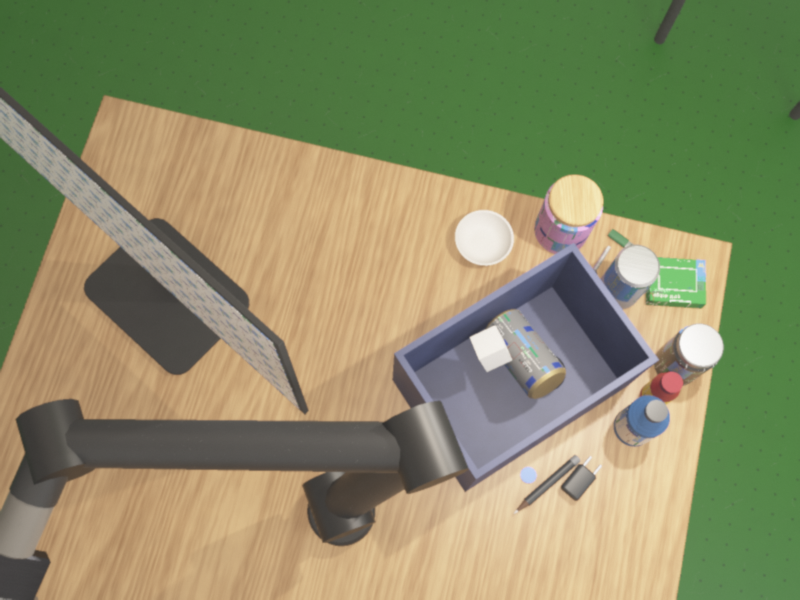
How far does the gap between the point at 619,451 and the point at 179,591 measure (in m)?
0.673

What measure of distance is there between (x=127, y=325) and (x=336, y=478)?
1.452 feet

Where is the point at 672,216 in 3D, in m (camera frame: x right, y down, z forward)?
(0.646, -0.198, 2.336)

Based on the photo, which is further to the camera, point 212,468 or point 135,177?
point 135,177

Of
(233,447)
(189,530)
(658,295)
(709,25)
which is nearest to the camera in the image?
(233,447)

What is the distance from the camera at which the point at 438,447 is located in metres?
1.062

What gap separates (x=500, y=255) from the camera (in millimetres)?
1545

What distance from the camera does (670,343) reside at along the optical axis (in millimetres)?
1429

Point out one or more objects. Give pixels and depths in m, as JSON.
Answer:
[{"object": "can", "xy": [528, 355], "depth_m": 1.393}, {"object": "jar", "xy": [568, 213], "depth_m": 1.441}]

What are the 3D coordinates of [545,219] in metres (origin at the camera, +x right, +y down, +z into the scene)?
(0.219, -0.121, 1.481)

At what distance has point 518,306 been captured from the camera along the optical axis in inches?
59.86

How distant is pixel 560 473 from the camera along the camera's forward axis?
4.751 ft

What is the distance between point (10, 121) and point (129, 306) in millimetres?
407

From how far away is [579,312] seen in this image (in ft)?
4.899

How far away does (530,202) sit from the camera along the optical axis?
158.7 cm

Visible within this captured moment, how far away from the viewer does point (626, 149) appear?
2.384 metres

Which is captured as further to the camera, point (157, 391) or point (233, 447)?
point (157, 391)

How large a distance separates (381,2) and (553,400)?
137.4 cm
